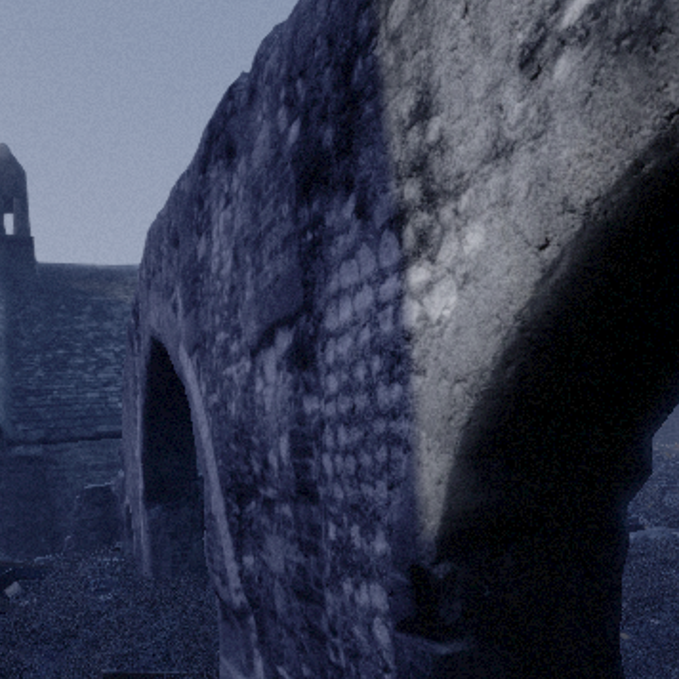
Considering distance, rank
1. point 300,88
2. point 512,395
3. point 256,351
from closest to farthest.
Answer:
point 512,395 → point 300,88 → point 256,351

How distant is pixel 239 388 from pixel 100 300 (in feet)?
59.2

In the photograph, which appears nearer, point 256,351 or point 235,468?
point 256,351

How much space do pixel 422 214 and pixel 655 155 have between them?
0.76m

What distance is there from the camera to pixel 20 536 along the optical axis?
44.0 ft

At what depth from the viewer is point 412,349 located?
1.98 m

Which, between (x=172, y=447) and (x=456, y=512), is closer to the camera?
(x=456, y=512)

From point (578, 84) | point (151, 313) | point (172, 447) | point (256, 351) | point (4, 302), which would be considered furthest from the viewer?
point (4, 302)

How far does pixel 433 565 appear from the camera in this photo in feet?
6.32

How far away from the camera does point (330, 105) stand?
245 centimetres

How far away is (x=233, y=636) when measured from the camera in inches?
172

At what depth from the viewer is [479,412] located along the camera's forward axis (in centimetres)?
175

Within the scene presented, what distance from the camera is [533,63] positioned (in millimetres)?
1525

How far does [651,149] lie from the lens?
1270mm

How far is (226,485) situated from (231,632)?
1.28m

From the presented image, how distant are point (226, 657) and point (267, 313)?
293 centimetres

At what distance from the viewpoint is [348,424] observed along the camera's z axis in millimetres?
2393

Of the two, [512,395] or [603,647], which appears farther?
[603,647]

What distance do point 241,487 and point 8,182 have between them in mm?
20509

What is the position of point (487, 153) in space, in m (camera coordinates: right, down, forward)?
(0.37, -0.47, 1.67)

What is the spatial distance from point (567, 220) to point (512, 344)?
13.6 inches

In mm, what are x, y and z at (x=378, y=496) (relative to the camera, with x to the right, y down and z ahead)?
(138, 581, 2186)

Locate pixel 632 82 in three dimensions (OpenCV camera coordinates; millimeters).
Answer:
(546, -473, 1256)
